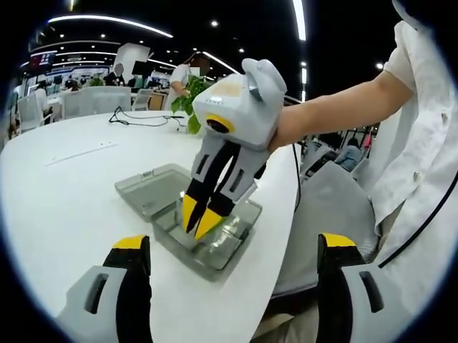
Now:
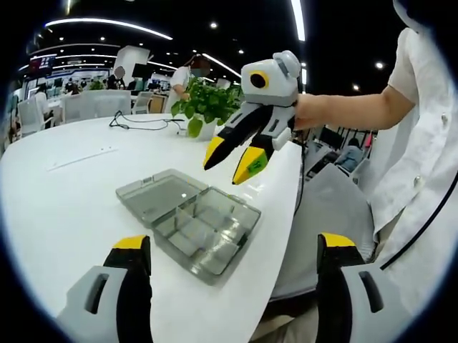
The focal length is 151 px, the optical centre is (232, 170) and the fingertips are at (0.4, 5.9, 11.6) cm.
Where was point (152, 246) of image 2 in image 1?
[152, 241]
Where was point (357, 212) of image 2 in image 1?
[357, 209]
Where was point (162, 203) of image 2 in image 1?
[162, 196]
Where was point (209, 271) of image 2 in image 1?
[210, 266]
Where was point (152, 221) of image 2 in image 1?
[151, 215]
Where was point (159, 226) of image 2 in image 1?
[159, 219]
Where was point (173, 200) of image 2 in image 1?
[173, 194]
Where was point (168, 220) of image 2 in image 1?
[168, 213]
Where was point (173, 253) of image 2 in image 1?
[173, 247]
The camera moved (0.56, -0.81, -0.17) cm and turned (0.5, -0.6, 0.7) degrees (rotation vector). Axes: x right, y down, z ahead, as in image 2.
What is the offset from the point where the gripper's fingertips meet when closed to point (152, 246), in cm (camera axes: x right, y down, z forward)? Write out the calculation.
Match in image 1: (152, 241)
Lens distortion: too large to triangulate
Estimated depth ≈ 18.9 cm
Right of the camera ≈ -12.3 cm
Down from the camera ≈ 11.7 cm
Offset = (right, down, depth) - fingertips = (-12.3, 11.7, 18.9) - (0.4, 5.9, 11.6) = (-12.7, 5.8, 7.3) cm
Is that point where the fingertips would close? no
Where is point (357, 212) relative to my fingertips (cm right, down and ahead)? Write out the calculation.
Match in image 1: (357, 209)
Lens distortion: too large to triangulate
Estimated depth ≈ 21.1 cm
Right of the camera ≈ 24.4 cm
Down from the camera ≈ 8.2 cm
Offset = (right, down, depth) - fingertips = (24.4, 8.2, 21.1) - (0.4, 5.9, 11.6) = (24.0, 2.3, 9.5) cm
Is that point where the fingertips would close? no
